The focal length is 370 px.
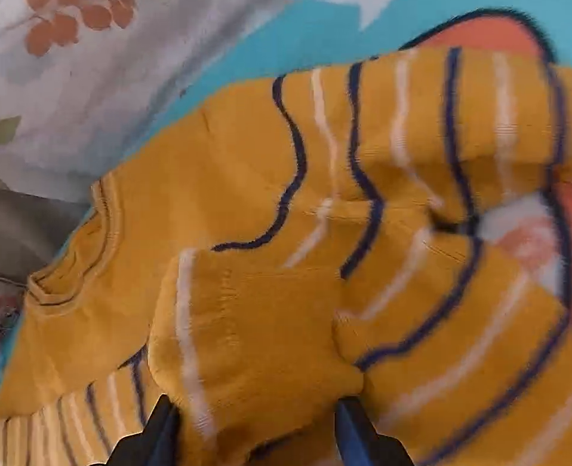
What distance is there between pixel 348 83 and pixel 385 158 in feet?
0.13

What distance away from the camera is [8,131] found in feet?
0.69

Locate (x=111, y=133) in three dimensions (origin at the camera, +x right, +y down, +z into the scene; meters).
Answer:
(-0.138, -0.087, 0.270)

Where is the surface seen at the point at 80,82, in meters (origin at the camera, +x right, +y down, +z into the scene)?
(-0.142, -0.117, 0.221)

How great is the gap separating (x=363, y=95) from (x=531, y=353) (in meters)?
0.12

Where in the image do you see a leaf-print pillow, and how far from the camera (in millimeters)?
[122, 45], 220 millimeters

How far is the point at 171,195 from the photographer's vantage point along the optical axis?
0.22 metres

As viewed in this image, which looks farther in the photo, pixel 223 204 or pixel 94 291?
pixel 94 291

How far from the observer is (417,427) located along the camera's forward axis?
10.8cm

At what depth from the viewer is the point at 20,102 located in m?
0.20

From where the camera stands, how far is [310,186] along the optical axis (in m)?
0.16

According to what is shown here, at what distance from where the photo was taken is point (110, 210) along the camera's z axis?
249 mm

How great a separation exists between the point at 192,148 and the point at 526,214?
0.18 m

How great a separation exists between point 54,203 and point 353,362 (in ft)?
1.07

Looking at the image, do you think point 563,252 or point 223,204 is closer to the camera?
point 563,252

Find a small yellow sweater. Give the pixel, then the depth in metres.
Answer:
(414,326), 0.123 metres

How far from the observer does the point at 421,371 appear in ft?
0.38

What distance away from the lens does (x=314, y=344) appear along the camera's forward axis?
0.396 ft

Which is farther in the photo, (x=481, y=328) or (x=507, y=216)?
(x=507, y=216)
